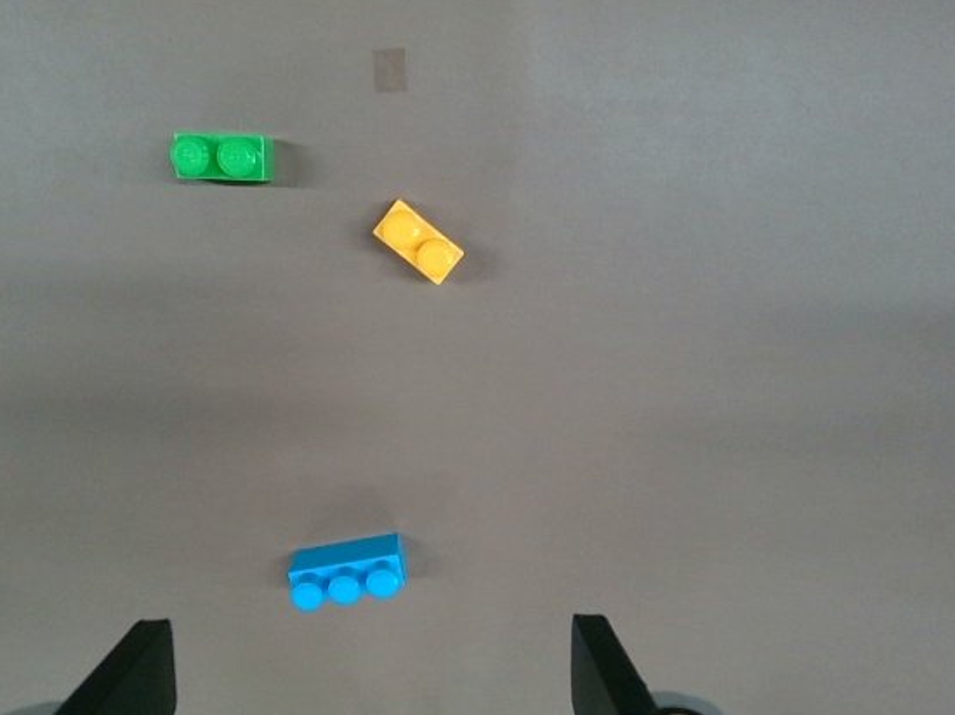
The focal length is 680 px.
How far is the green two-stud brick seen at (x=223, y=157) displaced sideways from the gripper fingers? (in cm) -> left by 12.5
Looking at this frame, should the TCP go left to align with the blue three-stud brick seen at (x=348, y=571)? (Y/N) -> Y.
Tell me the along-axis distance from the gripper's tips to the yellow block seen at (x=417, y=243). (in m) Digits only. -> 0.341
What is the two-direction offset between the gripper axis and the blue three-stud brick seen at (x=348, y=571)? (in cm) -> left by 4.8, down by 13.3
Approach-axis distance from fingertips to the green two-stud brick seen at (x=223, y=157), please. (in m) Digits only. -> 0.316
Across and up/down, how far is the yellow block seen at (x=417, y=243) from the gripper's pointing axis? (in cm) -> right by 0.9, up by 12.9
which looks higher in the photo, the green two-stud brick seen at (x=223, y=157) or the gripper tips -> The green two-stud brick seen at (x=223, y=157).
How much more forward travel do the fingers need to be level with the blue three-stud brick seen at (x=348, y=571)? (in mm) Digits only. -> 378
